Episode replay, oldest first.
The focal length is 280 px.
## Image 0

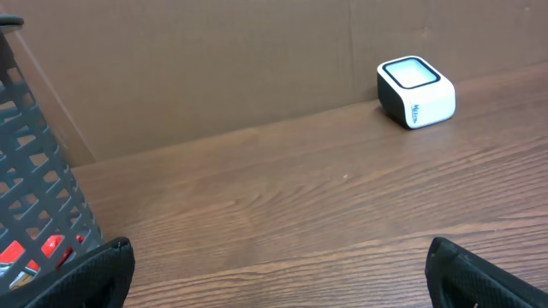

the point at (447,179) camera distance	34.5 cm
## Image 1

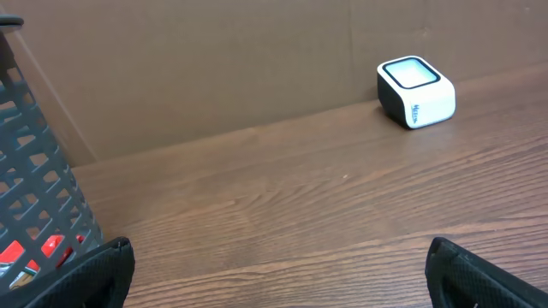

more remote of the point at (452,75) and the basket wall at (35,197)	the point at (452,75)
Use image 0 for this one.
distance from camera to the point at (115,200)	48.4 cm
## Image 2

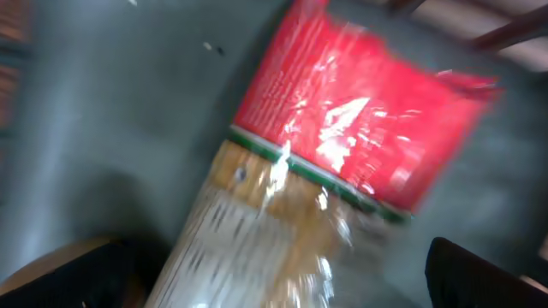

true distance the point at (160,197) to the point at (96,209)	3.5 cm
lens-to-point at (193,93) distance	12.4 cm
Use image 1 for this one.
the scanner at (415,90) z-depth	44.3 cm
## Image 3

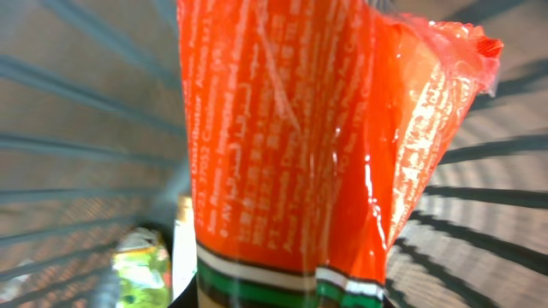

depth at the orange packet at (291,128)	6.3 cm
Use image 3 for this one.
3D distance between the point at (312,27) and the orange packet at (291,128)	2.3 cm
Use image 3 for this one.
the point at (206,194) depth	6.7 cm
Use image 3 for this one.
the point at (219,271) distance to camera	6.5 cm
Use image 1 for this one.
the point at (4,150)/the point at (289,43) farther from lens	the point at (289,43)
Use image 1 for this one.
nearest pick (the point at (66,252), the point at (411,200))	the point at (66,252)
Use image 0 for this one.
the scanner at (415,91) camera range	44.1 cm
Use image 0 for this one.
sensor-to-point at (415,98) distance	43.8 cm
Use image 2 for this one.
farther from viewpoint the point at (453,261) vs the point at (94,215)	the point at (94,215)
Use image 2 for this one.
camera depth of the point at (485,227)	12.7 cm
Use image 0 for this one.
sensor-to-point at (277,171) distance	44.6 cm
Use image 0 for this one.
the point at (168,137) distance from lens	64.2 cm
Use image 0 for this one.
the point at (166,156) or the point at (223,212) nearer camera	the point at (223,212)
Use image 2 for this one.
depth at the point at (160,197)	13.6 cm
